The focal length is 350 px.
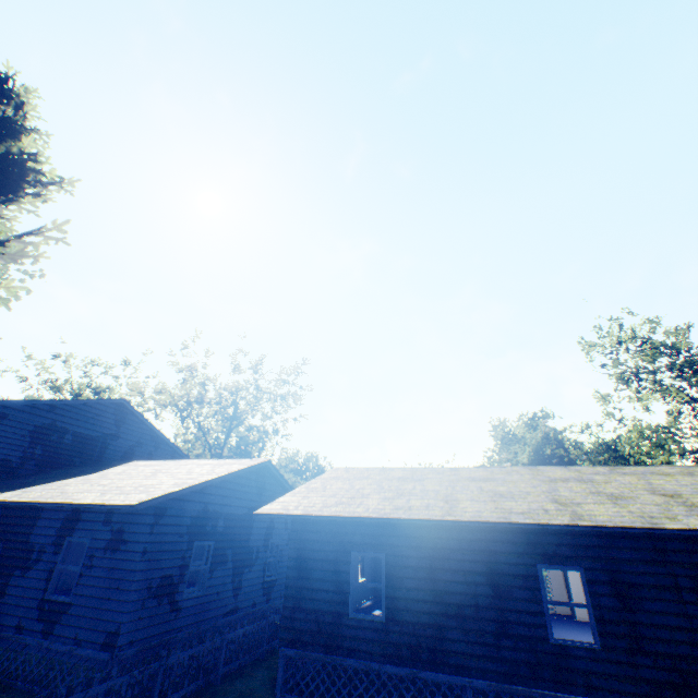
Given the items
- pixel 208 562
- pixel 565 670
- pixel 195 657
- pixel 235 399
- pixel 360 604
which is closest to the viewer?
pixel 565 670

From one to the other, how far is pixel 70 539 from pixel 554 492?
14.9m

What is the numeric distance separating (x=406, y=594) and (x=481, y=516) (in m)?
3.12

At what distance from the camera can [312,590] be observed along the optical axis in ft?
33.9

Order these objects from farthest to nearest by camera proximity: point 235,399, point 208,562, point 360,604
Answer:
1. point 235,399
2. point 360,604
3. point 208,562

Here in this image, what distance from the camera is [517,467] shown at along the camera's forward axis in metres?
14.4

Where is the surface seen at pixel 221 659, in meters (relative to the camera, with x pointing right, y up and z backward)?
(-3.76, -9.18, -10.32)

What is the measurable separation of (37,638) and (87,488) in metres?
3.91

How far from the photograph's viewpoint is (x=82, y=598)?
32.2ft

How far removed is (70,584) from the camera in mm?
16938

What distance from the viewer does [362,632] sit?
9.49 meters

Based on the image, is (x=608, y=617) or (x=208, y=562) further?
(x=208, y=562)

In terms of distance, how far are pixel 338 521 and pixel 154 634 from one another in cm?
597

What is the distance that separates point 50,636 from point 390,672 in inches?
367

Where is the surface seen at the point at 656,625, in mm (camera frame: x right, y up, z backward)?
(6900, -6214, -7844)

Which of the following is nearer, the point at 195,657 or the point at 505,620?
the point at 505,620

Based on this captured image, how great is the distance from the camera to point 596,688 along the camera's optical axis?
770 centimetres

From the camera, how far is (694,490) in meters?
9.93

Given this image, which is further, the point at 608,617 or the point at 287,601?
the point at 287,601

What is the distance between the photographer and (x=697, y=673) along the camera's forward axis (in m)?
7.35

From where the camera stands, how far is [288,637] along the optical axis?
998 centimetres

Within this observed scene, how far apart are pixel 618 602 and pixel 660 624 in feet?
2.55

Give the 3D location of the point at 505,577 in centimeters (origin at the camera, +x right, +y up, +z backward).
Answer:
(406, -593, -905)
